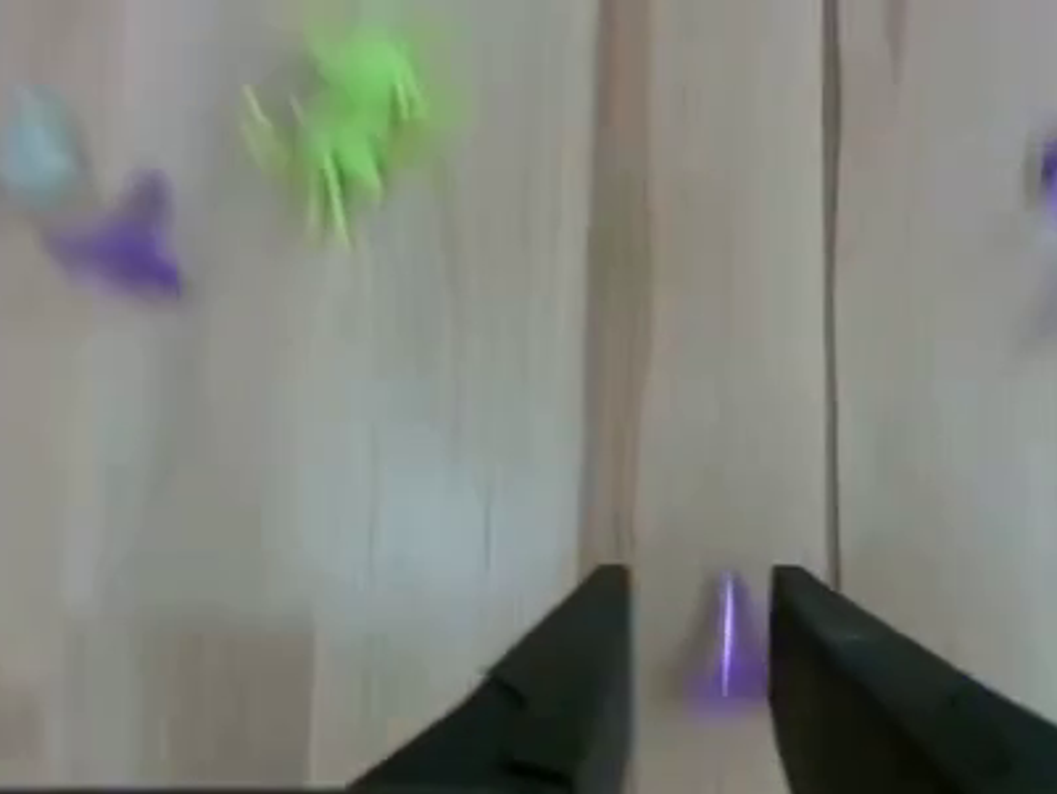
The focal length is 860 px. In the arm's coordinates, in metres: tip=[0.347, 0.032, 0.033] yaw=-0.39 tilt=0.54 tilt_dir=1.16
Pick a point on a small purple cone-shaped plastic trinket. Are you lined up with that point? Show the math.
Small purple cone-shaped plastic trinket: at (731, 687)
Spot straight below the gripper: (693, 617)
Offset right in the picture ≈ 0.006 m
Offset up in the picture ≈ -0.012 m
Picture right, in the arm's axes = (cos(yaw), sin(yaw)) = (cos(-0.39), sin(-0.39)) = (0.925, -0.380)
Picture up, in the arm's axes = (-sin(yaw), cos(yaw)) = (0.380, 0.925)
Move = offset right × picture right + offset up × picture up = 0.006 × (0.925, -0.380) + (-0.012) × (0.380, 0.925) = (0.001, -0.013) m
Target = tip + move = (0.347, 0.032) + (0.001, -0.013) = (0.348, 0.019) m
Distance to move = √(0.001² + (-0.013)²) = 0.013 m
Lined up (within 0.02 m)? 0.013 < 0.02, so yes
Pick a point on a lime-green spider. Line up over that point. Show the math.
Lime-green spider: at (357, 117)
Spot straight below the gripper: (693, 617)
Offset right in the picture ≈ -0.060 m
Offset up in the picture ≈ 0.087 m
Picture right, in the arm's axes = (cos(yaw), sin(yaw)) = (cos(-0.39), sin(-0.39)) = (0.925, -0.380)
Picture up, in the arm's axes = (-sin(yaw), cos(yaw)) = (0.380, 0.925)
Move = offset right × picture right + offset up × picture up = -0.060 × (0.925, -0.380) + 0.087 × (0.380, 0.925) = (-0.022, 0.103) m
Target = tip + move = (0.347, 0.032) + (-0.022, 0.103) = (0.325, 0.135) m
Distance to move = √((-0.022)² + 0.103²) = 0.105 m
Already lined up (within 0.02 m)? 0.105 ≥ 0.02, so no
